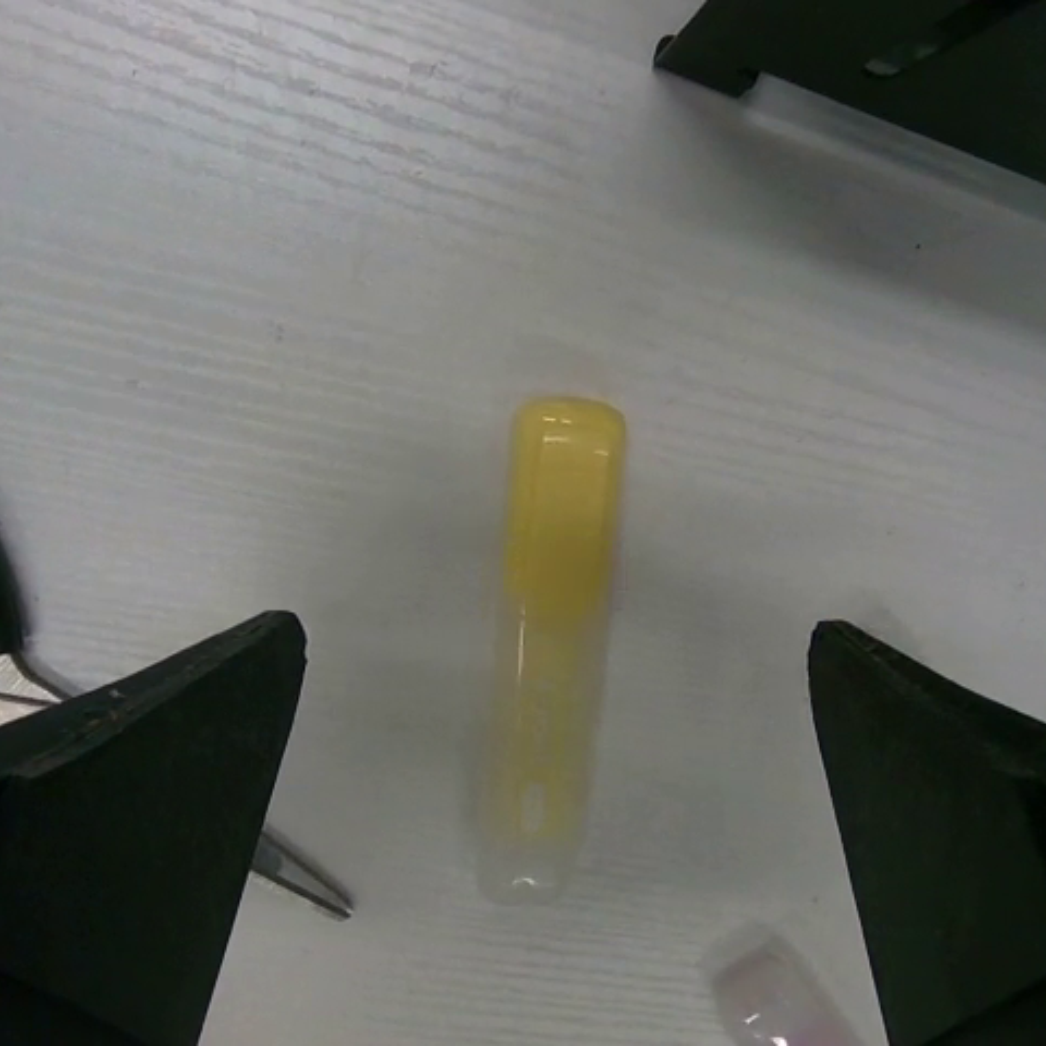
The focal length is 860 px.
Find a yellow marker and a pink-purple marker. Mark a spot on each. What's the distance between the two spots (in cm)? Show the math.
Yellow marker: pixel (552, 637), depth ~ 19.2 cm
Pink-purple marker: pixel (776, 1001), depth ~ 23.2 cm
Offset in the image plane ~ 12.1 cm
Depth offset = 23.2 - 19.2 = 4.0 cm
Distance = sqrt(offset in the image plane**2 + depth offset**2) = sqrt(12.1**2 + 4.0**2) = 12.7 cm
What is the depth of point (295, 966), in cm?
20.6
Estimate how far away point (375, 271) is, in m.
0.174
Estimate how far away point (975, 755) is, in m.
0.088
